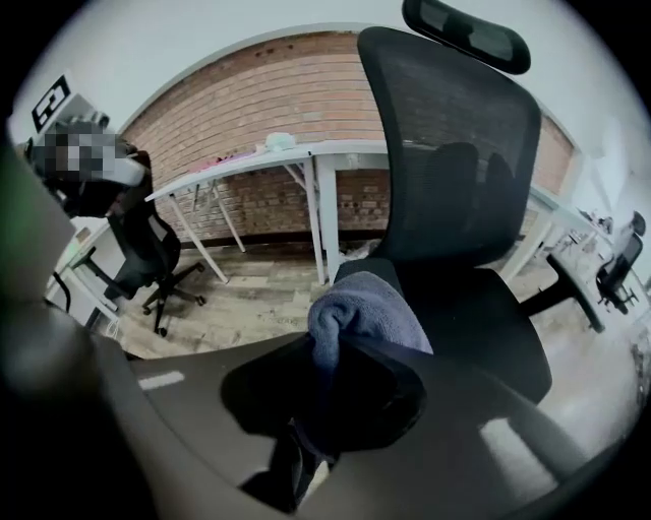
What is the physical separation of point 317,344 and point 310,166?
542 millimetres

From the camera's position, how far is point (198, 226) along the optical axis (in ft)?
3.932

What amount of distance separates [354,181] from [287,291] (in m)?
0.837

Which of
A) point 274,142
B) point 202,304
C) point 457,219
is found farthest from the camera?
point 202,304

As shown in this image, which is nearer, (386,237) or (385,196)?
(386,237)

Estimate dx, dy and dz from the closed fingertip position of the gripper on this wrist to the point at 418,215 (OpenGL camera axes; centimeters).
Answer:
(18.6, 14.0, -16.7)

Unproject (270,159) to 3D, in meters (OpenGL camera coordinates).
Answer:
(-0.164, 0.281, -0.374)

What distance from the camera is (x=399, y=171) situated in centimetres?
23.4

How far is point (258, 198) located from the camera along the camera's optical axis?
1.036 m

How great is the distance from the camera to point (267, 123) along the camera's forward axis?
69.5 cm

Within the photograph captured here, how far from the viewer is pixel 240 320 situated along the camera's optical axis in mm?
796

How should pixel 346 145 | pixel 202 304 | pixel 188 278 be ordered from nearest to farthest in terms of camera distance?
pixel 346 145 < pixel 202 304 < pixel 188 278

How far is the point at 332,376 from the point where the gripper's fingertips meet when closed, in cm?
3.4

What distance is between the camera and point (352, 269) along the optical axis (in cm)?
18.5

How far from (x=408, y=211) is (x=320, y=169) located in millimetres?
287

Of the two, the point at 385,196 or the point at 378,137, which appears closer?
the point at 378,137

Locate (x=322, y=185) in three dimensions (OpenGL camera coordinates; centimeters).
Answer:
(-1.6, 23.2, -45.2)

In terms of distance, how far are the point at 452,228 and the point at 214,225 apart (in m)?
1.613

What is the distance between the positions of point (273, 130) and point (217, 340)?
1.269 meters

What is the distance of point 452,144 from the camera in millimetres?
199

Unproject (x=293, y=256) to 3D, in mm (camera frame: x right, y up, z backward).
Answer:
(-266, 24, -1161)

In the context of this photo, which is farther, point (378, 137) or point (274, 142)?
point (378, 137)

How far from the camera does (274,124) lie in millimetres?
702

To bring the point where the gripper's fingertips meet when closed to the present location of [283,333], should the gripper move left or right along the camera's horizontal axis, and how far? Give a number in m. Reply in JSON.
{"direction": "left", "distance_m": 0.227}

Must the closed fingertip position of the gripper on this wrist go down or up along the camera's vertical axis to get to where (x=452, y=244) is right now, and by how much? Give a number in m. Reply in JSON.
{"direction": "up", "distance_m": 0.090}

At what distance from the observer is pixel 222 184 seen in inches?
37.34

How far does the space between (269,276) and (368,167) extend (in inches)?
35.81
